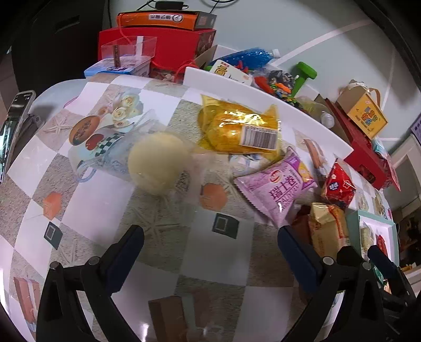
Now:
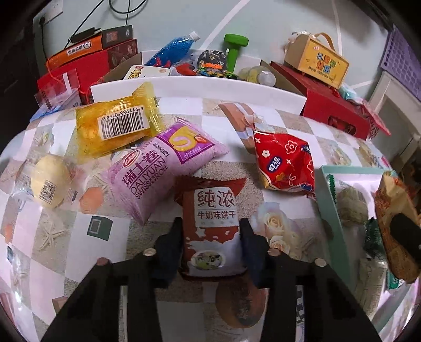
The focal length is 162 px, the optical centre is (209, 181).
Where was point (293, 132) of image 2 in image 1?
hidden
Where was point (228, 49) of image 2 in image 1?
[298, 76]
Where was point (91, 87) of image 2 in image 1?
[187, 68]
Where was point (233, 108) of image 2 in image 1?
[312, 146]
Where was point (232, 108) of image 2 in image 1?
[312, 146]
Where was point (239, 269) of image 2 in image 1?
hidden
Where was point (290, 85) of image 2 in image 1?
[341, 130]
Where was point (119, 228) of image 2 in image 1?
[245, 228]
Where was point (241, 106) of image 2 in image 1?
[316, 145]
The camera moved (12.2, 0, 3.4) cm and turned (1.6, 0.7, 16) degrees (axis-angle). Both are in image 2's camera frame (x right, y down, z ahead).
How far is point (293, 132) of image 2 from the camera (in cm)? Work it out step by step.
Match in image 1: hidden, so can't triangulate
Estimated depth ≈ 20.8 cm
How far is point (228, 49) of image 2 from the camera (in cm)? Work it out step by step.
Match in image 1: (298, 76)
Lens distortion: too large to triangulate
Estimated depth ≈ 36.1 cm
